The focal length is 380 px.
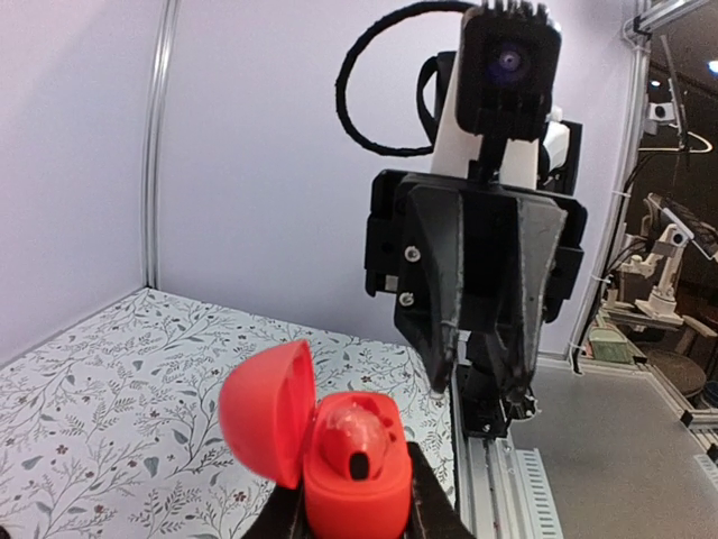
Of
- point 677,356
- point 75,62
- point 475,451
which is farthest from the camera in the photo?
point 677,356

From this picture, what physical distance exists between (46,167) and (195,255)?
40.7 cm

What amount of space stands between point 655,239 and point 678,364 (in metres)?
1.339

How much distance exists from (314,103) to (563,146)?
1.580ft

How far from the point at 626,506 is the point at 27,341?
980 mm

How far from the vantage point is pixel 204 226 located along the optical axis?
821 mm

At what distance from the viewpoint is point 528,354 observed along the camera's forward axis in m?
0.098

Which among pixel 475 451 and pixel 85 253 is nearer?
pixel 475 451

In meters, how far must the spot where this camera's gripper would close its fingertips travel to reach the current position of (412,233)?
0.086

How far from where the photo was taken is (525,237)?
12.8 cm

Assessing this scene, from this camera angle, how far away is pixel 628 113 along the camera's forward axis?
0.594m

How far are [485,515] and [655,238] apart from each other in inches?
26.26

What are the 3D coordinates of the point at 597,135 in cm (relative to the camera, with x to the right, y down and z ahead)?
(48.1, -25.6, 62.8)

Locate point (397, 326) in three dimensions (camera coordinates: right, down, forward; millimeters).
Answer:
(18, 27, 165)

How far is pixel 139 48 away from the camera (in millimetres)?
654

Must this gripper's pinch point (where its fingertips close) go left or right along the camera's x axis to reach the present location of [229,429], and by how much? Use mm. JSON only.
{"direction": "left", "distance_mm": 23}

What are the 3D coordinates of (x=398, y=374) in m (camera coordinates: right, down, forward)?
(0.076, 0.193, 0.650)

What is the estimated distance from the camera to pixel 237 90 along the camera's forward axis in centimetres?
72.6

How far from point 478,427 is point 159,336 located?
0.568 meters

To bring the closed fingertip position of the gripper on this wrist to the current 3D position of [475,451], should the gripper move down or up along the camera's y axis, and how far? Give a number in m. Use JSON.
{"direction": "down", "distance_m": 0.208}

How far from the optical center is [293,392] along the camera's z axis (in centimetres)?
7.3

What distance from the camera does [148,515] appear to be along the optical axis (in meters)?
0.296

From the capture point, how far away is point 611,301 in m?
1.098

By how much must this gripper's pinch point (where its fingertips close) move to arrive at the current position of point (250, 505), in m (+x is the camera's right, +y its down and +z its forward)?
(-0.113, 0.208, 0.252)

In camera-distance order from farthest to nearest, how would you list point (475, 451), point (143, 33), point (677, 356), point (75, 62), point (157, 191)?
point (677, 356)
point (157, 191)
point (143, 33)
point (75, 62)
point (475, 451)

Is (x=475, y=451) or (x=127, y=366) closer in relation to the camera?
(x=475, y=451)
